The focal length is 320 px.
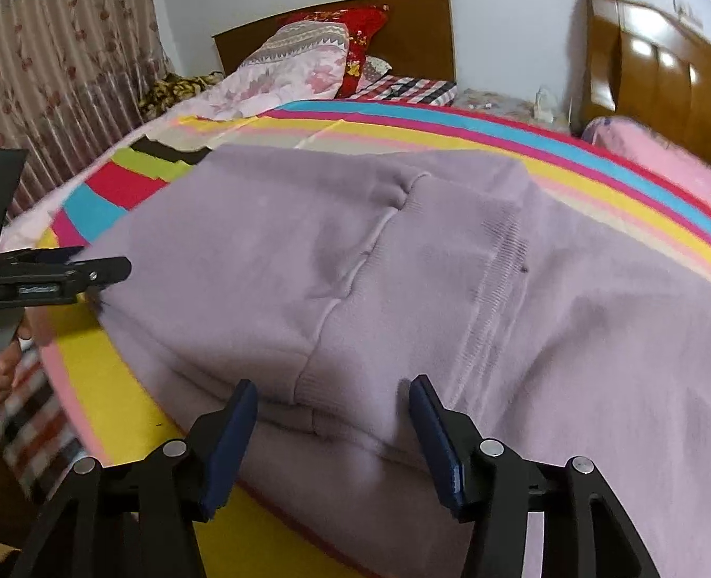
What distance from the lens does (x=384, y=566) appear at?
8.9 cm

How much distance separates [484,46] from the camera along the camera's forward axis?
1.076 metres

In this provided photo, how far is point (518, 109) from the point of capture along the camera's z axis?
105.6 centimetres

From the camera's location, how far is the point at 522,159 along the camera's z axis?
0.301 metres

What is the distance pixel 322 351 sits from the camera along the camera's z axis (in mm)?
135

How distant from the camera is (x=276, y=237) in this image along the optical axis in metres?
0.203

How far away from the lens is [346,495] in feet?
0.351

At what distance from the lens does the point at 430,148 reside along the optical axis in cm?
32.3

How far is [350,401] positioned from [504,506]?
0.076m

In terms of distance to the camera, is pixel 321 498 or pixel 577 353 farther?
pixel 577 353

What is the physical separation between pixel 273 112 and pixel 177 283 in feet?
1.420

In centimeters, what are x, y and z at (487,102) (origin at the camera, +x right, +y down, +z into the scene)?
(55.8, -78.0, 111.7)

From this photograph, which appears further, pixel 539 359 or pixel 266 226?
pixel 266 226

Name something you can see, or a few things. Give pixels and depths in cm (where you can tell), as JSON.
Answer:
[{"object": "headboard", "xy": [669, 63]}, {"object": "blanket", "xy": [214, 308], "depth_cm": 17.1}, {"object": "lilac pants", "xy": [438, 284], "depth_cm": 14.9}]

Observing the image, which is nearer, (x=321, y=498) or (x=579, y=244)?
(x=321, y=498)

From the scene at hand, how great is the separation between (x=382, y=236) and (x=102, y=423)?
0.198 metres

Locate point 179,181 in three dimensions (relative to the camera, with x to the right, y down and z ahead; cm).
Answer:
(-16.7, -10.6, 26.9)

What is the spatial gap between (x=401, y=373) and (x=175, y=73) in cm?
266.7
